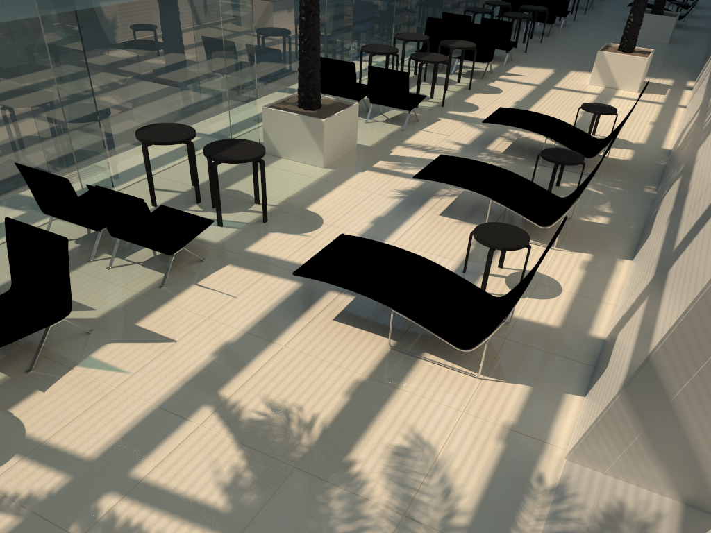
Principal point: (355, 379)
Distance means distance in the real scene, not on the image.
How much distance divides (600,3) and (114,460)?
2523 cm

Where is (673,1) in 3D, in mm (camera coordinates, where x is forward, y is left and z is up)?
(20767, -10921, 12975)

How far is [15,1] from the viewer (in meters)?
5.67

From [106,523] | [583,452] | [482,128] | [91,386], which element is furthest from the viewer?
[482,128]

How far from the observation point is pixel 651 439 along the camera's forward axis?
3.93 metres

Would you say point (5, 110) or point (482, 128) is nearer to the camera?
point (5, 110)

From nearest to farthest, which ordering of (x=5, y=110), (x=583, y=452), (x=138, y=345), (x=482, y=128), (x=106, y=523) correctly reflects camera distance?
1. (x=106, y=523)
2. (x=583, y=452)
3. (x=138, y=345)
4. (x=5, y=110)
5. (x=482, y=128)

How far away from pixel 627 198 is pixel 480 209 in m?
2.15

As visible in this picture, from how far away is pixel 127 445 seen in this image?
167 inches

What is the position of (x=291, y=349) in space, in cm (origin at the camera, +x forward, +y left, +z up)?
(520, 55, 26)

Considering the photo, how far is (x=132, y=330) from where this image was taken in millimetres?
5298

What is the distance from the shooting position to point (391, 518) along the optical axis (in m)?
3.88

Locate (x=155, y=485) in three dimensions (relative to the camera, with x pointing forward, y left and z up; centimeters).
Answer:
(399, 132, -70)

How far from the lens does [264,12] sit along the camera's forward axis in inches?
348

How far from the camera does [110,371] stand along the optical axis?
15.9 feet

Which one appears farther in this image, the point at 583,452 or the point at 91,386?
the point at 91,386

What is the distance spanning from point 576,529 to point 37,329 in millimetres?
4238

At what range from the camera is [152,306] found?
560 cm

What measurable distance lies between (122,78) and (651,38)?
15808mm

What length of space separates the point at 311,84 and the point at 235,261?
11.3ft

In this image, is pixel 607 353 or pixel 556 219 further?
pixel 556 219

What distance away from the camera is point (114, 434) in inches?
170

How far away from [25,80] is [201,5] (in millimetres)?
2823
